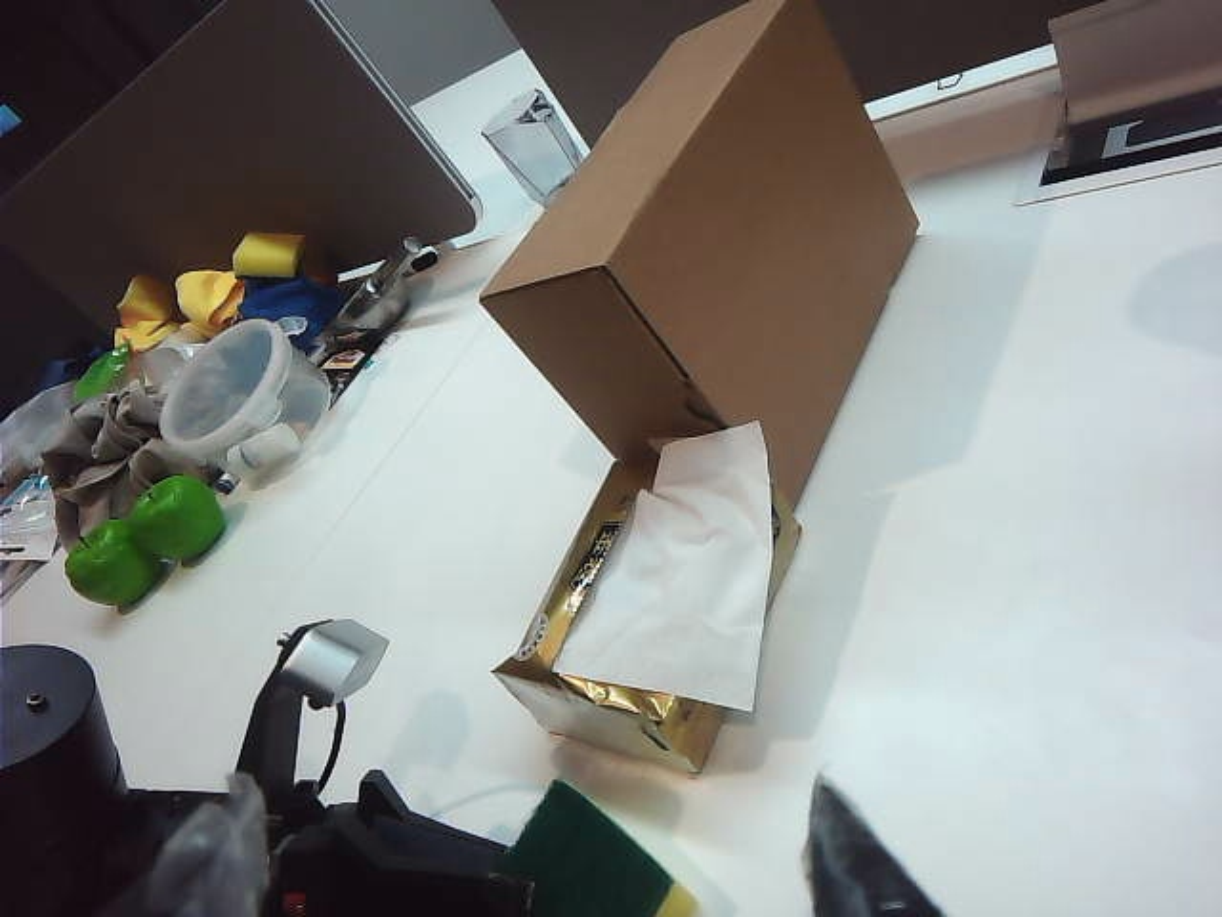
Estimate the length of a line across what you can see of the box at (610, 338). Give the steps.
Physical size ~ 19.7 cm
Edges: (486, 291), (832, 423)
Apparent size = sqrt((832 - 486)**2 + (423 - 291)**2) = 370 px
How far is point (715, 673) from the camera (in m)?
0.356
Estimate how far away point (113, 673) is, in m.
0.785
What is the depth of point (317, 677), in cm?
32.9
